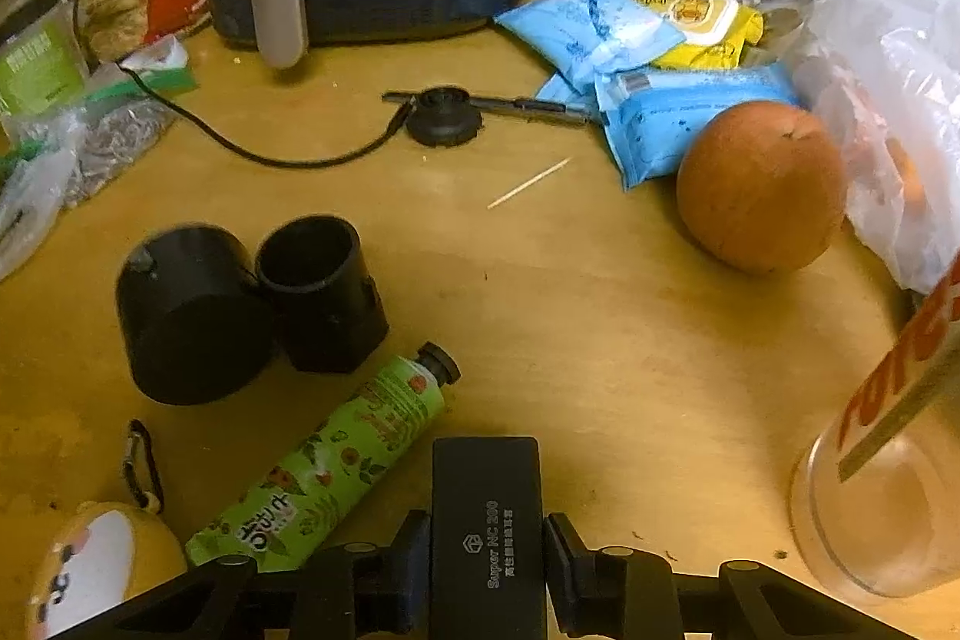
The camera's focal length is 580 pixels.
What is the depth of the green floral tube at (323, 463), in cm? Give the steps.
True span ≈ 2.7 cm
Endpoints: (303, 440), (359, 503)
Span in pixels = √((359 − 303)² + (503 − 440)²) = 84 px
Distance = focal length × true span ÷ span in pixels = 580 × 2.7 ÷ 84 = 18.6 cm
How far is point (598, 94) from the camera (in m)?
0.277
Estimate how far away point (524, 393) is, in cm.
21.2
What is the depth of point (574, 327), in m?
0.227
